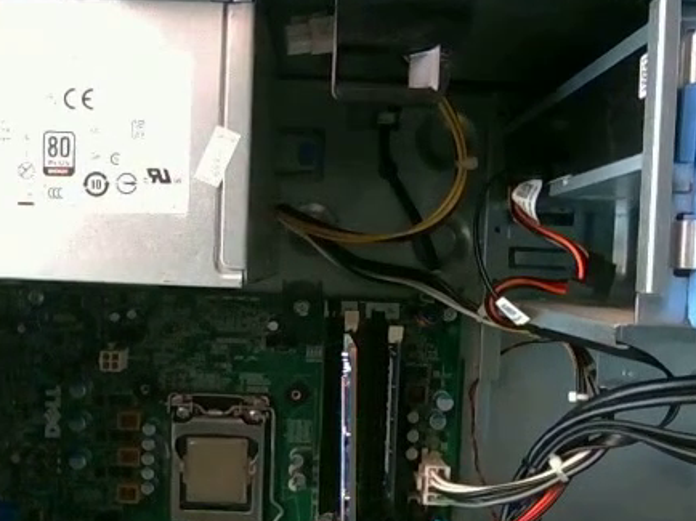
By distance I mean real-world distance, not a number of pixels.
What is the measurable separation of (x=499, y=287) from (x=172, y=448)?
17.3 cm

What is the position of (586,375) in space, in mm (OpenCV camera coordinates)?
(105, 51, 284)

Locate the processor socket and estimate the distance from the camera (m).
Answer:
(220,480), 0.302 m

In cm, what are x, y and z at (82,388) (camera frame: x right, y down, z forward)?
(-12.9, 6.2, 29.8)

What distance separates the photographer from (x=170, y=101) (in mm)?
169

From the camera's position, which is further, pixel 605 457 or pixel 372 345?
pixel 605 457

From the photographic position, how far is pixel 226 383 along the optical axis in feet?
1.015

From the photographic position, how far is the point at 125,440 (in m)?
0.305

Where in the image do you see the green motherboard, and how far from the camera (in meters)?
(74,414), 0.304 meters

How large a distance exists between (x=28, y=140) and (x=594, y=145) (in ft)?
0.577

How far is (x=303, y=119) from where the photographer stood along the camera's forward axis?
32.3 cm

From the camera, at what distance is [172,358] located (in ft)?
1.011

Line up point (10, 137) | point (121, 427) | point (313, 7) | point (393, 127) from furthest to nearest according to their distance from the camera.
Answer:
1. point (393, 127)
2. point (121, 427)
3. point (313, 7)
4. point (10, 137)

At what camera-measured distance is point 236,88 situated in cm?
17.0

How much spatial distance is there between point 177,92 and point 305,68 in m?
0.153

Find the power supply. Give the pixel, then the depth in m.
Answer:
[26,125], 0.167 m

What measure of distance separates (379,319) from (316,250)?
51mm

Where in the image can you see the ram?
[348,432]

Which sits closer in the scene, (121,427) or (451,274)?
(121,427)

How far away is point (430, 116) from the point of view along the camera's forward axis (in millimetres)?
326

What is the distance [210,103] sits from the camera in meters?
0.169
